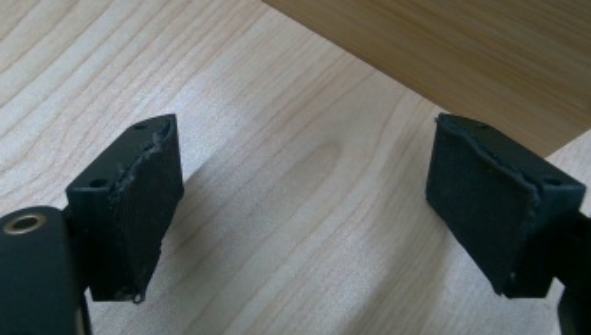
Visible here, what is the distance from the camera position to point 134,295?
0.233 ft

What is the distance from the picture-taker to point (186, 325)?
0.299 ft

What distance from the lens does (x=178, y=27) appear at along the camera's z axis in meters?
0.125

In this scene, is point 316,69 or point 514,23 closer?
point 514,23

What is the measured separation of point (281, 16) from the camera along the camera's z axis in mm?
128

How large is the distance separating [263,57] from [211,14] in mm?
26

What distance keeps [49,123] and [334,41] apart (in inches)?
3.59

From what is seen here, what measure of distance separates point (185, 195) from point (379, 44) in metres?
0.071

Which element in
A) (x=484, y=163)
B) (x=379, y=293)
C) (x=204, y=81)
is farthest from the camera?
(x=204, y=81)

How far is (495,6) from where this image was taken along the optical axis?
0.270ft

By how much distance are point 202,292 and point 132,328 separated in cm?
1.8

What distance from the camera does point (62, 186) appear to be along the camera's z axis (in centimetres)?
10.2

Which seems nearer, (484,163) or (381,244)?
(484,163)

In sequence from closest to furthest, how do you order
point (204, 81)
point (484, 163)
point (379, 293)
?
1. point (484, 163)
2. point (379, 293)
3. point (204, 81)

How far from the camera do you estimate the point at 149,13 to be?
126 mm

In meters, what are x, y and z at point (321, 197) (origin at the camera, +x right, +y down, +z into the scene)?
(0.007, 0.008, 0.104)

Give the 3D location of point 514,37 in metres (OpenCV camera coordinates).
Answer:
(0.049, -0.029, 0.085)

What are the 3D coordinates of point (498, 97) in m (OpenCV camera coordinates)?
(0.053, -0.018, 0.100)

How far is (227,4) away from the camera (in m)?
0.129

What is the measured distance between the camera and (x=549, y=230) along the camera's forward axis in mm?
66

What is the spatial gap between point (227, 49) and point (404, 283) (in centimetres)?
8.7

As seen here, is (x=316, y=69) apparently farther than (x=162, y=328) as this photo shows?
Yes

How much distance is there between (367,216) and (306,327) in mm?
32
